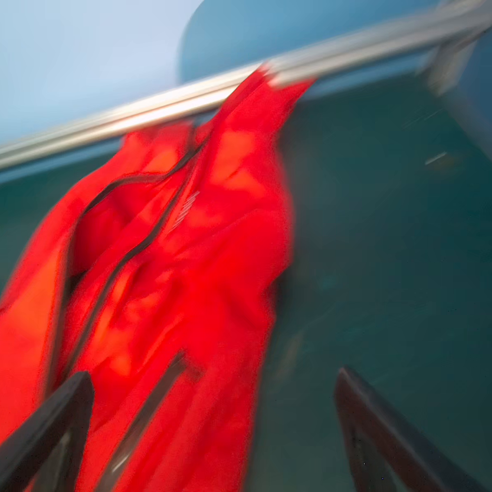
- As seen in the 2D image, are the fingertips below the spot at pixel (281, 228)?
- Yes.
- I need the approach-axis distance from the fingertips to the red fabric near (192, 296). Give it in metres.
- Around 0.174 m to go.
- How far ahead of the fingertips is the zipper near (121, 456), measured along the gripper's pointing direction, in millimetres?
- Around 67 mm to go.
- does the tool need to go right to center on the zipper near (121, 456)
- no
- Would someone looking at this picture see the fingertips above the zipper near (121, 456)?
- Yes.
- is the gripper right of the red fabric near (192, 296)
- yes
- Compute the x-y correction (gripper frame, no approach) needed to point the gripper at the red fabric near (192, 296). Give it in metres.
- It's 0.012 m left and 0.111 m down in the gripper's frame.
